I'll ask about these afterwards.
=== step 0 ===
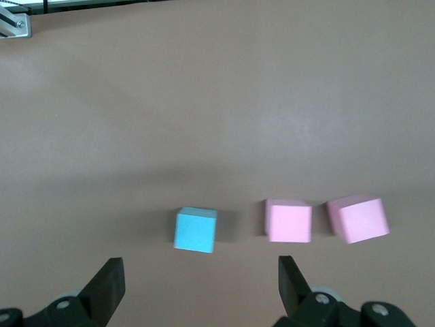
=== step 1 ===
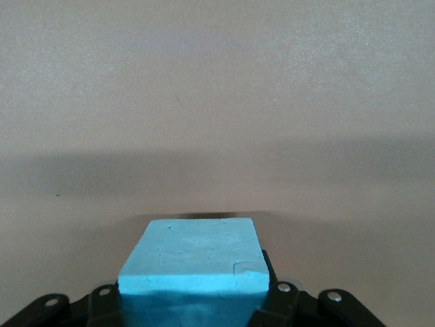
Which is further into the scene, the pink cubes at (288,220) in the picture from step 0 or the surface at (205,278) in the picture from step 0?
the surface at (205,278) in the picture from step 0

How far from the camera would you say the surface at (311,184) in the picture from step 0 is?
0.47 metres

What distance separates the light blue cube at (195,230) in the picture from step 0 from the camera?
0.43 metres

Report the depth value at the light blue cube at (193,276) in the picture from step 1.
0.11 metres

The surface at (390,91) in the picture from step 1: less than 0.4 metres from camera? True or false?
true

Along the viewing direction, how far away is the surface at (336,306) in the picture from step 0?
0.10 metres

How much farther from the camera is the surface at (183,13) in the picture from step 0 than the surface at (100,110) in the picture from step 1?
0.30 metres

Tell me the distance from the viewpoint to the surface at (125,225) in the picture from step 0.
0.49 metres

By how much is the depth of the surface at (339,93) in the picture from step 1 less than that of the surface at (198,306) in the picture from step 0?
0.32 metres

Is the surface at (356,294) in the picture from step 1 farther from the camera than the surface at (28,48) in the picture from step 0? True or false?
false

